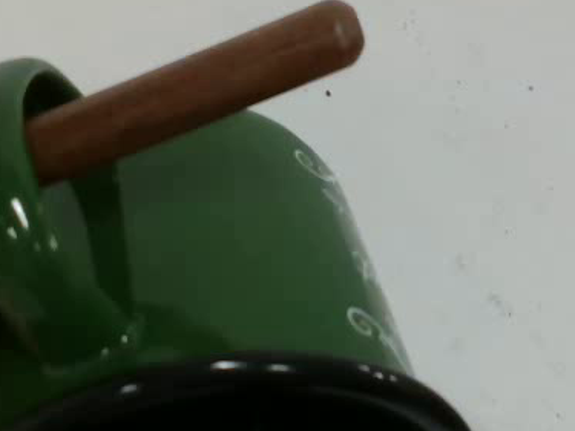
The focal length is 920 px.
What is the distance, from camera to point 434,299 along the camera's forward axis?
312 mm

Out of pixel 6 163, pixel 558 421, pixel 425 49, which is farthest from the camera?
pixel 425 49

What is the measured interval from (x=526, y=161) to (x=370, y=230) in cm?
8.2

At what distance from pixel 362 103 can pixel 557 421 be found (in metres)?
0.158

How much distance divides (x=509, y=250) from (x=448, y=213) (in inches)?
1.04

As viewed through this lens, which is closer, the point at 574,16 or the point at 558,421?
the point at 558,421

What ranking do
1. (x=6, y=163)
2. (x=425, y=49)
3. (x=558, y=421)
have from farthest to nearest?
1. (x=425, y=49)
2. (x=558, y=421)
3. (x=6, y=163)

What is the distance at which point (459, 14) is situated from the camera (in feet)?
1.457

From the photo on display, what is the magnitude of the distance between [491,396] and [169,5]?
227 millimetres

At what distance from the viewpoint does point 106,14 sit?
402mm

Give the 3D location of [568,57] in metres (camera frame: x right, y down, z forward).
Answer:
(0.129, -0.072, 0.431)

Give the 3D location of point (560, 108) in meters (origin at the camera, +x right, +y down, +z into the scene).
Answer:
(0.117, -0.046, 0.402)

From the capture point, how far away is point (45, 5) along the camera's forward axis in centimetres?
40.1

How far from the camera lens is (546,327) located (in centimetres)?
31.0

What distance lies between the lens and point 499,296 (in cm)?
31.7

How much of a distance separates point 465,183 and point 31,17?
190 mm

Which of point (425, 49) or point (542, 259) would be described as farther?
point (425, 49)

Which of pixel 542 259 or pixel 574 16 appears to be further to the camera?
pixel 574 16

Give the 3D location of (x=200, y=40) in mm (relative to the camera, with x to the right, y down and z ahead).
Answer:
(-37, -73, 398)

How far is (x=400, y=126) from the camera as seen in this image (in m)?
0.377

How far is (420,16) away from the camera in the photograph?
0.438 metres

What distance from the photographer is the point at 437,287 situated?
1.038 ft

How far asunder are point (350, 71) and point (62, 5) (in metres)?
0.124
